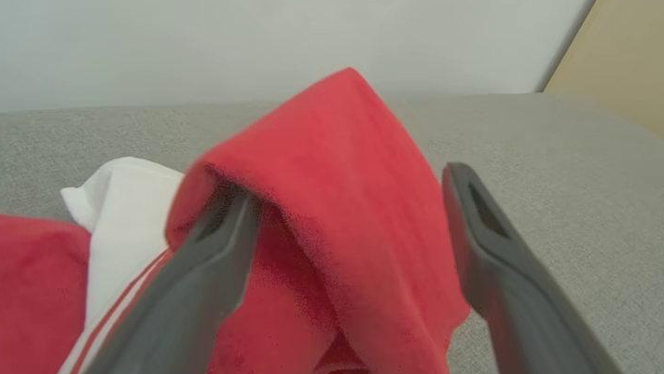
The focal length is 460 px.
The spot at 198,45 sits 45.7 centimetres from the camera.
The spot at 521,41 sits 74.1 centimetres from the camera.
The spot at 111,65 sits 42.6 centimetres from the camera.
The spot at 181,89 sits 48.0 centimetres from the camera.
The spot at 159,76 sits 45.8 centimetres from the camera.
The spot at 115,73 sits 43.3 centimetres from the camera.
Along the camera's viewing axis, the spot at 217,20 is 45.1 centimetres out.
